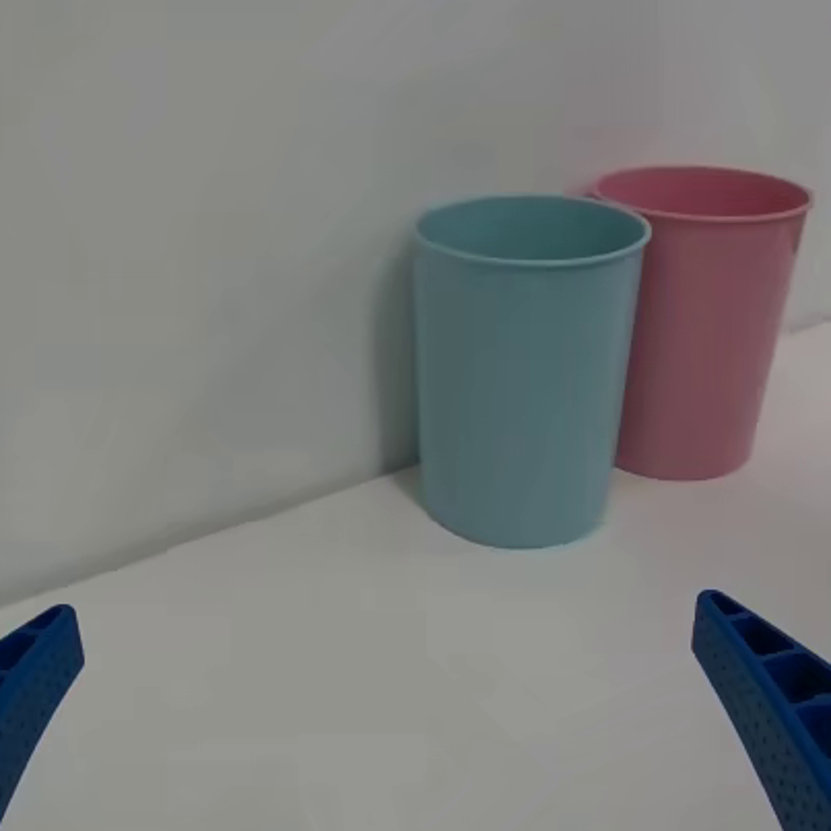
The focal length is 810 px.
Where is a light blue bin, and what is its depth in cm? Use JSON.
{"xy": [522, 341], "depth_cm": 52.5}
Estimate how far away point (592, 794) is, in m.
0.407
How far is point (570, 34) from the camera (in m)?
0.607
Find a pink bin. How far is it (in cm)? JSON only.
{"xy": [716, 273], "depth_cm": 58.5}
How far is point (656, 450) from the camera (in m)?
0.670
